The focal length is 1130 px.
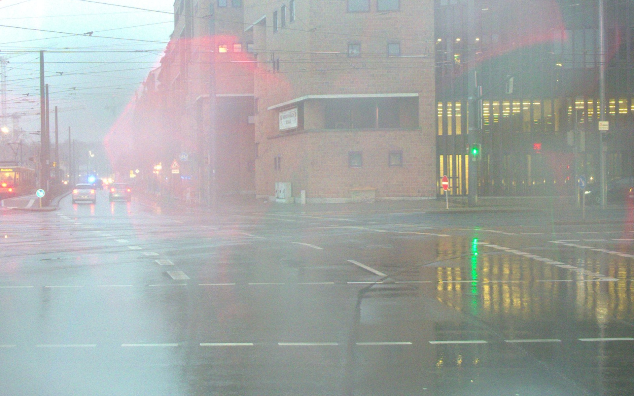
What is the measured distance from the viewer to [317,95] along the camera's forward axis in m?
68.7

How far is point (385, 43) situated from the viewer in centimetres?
6848

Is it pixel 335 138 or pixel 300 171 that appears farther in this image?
pixel 300 171

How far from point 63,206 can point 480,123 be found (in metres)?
22.5

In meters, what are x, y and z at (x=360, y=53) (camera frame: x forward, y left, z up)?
(68.66, -2.77, 8.48)

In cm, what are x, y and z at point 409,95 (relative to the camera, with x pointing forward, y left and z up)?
(6845, -575, 590)

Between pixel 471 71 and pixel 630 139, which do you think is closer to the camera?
pixel 630 139

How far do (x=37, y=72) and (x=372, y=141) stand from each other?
55.8m

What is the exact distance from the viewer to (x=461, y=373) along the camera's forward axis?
8.63 meters

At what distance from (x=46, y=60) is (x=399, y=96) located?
5643cm

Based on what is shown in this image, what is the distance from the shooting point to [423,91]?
224 feet

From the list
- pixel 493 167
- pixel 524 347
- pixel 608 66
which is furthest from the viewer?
pixel 493 167

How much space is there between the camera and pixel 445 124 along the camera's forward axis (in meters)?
68.3

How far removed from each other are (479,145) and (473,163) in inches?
300

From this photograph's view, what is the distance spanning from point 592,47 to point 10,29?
3430cm

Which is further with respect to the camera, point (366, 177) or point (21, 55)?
point (366, 177)

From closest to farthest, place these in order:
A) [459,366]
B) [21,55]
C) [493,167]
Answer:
[459,366] → [21,55] → [493,167]

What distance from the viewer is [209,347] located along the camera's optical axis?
9850 mm

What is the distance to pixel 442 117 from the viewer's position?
224 feet

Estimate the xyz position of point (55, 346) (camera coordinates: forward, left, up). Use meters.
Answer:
(9.73, 2.23, -1.31)

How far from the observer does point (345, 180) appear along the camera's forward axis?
225 feet

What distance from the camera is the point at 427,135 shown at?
2690 inches

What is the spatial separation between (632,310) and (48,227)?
30.5 metres
